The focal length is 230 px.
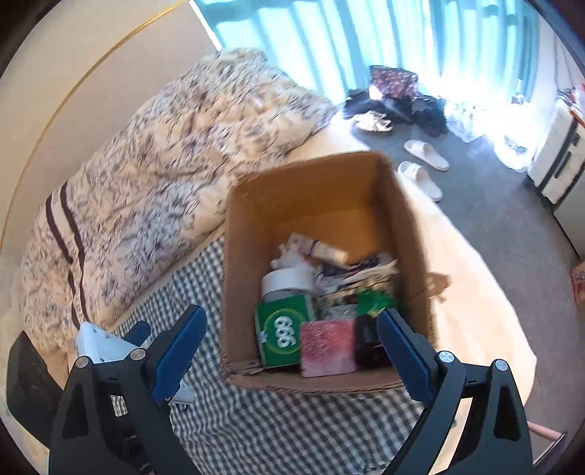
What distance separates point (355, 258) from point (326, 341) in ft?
0.504

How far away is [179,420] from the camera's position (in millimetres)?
336

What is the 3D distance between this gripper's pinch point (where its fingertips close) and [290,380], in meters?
0.149

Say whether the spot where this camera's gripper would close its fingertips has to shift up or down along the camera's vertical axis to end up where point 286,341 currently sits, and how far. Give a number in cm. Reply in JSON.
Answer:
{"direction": "down", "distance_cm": 8.8}

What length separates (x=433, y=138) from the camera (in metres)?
1.087

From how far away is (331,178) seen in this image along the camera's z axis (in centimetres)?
30.9

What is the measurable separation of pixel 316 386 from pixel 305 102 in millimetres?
535

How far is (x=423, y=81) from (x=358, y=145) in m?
1.636

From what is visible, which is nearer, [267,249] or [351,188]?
[351,188]

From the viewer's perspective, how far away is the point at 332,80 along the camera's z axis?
3.837 feet

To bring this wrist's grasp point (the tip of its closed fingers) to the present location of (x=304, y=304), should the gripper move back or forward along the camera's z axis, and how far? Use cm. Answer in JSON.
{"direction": "forward", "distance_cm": 15.6}

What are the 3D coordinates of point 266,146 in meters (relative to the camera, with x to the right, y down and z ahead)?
(-0.050, -0.193, 0.410)

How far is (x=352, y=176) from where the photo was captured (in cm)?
30.3

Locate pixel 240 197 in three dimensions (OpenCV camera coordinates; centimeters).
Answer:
(-7.9, -7.2, 32.9)

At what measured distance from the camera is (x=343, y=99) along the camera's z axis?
4.350 feet

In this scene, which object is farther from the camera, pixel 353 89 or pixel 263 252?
pixel 353 89

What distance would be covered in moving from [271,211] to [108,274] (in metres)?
0.544

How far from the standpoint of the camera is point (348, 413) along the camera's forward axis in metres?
0.263

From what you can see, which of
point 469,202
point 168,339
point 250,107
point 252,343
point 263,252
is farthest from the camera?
point 469,202

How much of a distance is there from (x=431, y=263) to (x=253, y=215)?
1.001ft

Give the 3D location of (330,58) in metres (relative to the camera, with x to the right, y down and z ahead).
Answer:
(0.235, -1.153, 1.024)

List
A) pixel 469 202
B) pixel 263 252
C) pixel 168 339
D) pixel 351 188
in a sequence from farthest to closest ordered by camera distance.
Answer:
pixel 469 202
pixel 263 252
pixel 351 188
pixel 168 339

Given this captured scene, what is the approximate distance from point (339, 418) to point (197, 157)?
60.3 cm

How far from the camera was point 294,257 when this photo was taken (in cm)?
37.5

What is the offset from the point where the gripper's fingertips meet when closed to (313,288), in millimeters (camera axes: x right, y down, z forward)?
(29, 24, 181)

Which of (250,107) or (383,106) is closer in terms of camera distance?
(250,107)

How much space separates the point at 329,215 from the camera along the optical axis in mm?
403
